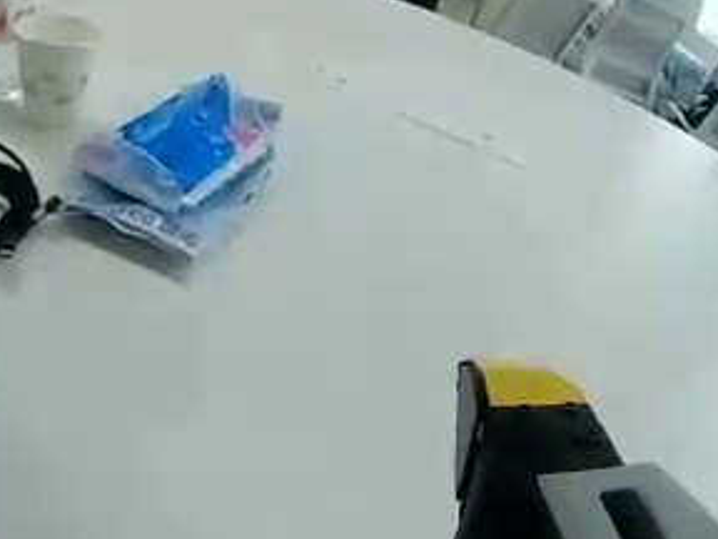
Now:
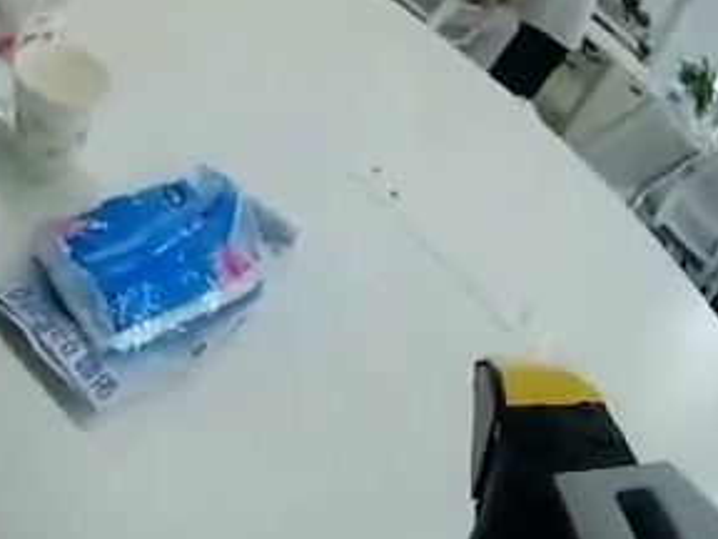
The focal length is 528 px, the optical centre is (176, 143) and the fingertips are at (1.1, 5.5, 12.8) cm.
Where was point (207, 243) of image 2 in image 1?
[215, 125]
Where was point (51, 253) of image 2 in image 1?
[97, 162]
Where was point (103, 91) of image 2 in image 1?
[96, 38]
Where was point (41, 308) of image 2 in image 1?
[108, 201]
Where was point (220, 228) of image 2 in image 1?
[220, 114]
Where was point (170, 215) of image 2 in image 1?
[181, 106]
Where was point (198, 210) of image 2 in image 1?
[198, 101]
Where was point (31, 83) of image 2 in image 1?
[37, 38]
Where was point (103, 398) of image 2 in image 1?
[192, 245]
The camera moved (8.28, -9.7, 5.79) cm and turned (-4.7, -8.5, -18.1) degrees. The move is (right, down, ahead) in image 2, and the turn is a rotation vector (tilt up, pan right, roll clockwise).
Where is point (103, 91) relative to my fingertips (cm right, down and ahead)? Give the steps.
Match in image 1: (96, 38)
Lens distortion: small
Corrected for the turn = (96, 38) rotated by (4.7, 8.5, 18.1) degrees = (217, -14)
Shift in x = 217 - 103 = 114 px
Pixels from centre = 217 - 176 = 41 px
Depth = (focal length * move right - pixels from centre * move ahead) / shift = (528 * 8.28 - 41 * 5.79) / 114 = (4371.84 - 237.39) / 114 = 4134.45 / 114 = 36.3 cm
Right of the camera = (x - centre x) * depth / focal length = (103 - 176) * 36.3 / 528 = -5.0 cm
Down from the camera = (y - centre y) * depth / focal length = (91 - 143) * 36.3 / 528 = -3.6 cm
From the fingertips = (right, down, depth) - fingertips = (-5.0, -3.6, 36.3) - (1.1, 5.5, 12.8) = (-6.1, -9.1, 23.5) cm
Is that point where the fingertips would close? no
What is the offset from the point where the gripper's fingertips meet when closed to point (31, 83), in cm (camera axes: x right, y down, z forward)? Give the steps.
Match in image 1: (37, 38)
Lens distortion: small
Corrected for the turn = (37, 38) rotated by (4.7, 8.5, 18.1) degrees = (161, -30)
Shift in x = 161 - 31 = 130 px
Pixels from centre = 161 - 176 = -15 px
Depth = (focal length * move right - pixels from centre * move ahead) / shift = (528 * 8.28 - (-15) * 5.79) / 130 = (4371.84 - (-86.85)) / 130 = 4458.69 / 130 = 34.3 cm
Right of the camera: about -9.7 cm
Down from the camera: about -4.0 cm
From the fingertips = (right, down, depth) - fingertips = (-9.7, -4.0, 34.3) - (1.1, 5.5, 12.8) = (-10.8, -9.5, 21.5) cm
Is that point where the fingertips would close? no
